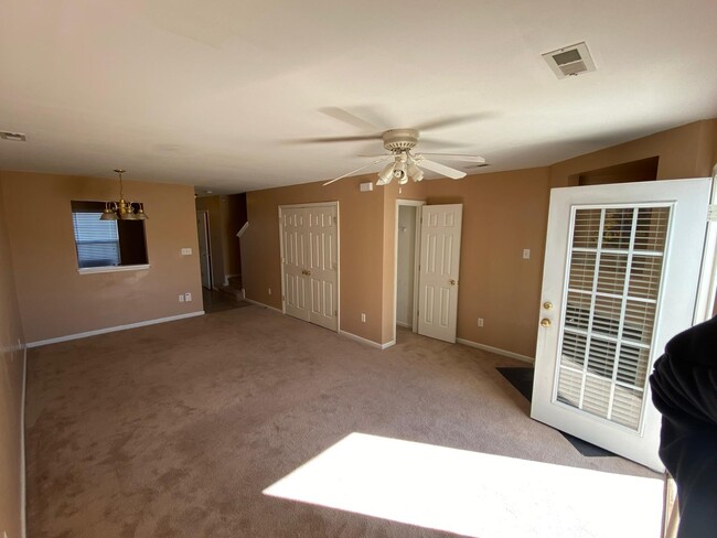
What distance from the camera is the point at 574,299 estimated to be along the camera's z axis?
98.3 inches

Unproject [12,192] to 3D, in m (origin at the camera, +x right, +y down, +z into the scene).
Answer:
(-4.32, -0.96, 4.02)

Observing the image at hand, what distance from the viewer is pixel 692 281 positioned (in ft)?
6.61

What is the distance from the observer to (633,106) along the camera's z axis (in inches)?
69.8

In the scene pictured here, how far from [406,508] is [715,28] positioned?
2.52m

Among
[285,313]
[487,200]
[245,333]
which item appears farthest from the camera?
[285,313]

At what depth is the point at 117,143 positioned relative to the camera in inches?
101

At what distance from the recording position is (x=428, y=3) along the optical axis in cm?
95

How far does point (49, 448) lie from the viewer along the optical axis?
2.37 m

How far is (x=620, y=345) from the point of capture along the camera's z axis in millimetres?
2314

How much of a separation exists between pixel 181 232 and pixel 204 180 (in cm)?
120

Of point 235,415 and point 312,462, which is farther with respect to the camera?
point 235,415

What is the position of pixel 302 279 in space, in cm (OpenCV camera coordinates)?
(-93, 18, 540)

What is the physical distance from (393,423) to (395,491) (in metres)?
0.68

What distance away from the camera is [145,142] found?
2.55 m

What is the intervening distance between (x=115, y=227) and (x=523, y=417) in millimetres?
6598

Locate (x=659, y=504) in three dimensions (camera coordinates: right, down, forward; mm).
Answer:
(1824, 1429, 1953)

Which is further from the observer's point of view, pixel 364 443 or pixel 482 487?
pixel 364 443

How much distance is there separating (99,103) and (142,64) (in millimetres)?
649

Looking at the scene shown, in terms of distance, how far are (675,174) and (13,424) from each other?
15.1 feet

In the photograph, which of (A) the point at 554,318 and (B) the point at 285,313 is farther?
(B) the point at 285,313

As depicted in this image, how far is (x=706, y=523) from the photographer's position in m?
0.66

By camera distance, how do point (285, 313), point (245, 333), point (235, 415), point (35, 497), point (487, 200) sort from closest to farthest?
point (35, 497) < point (235, 415) < point (487, 200) < point (245, 333) < point (285, 313)
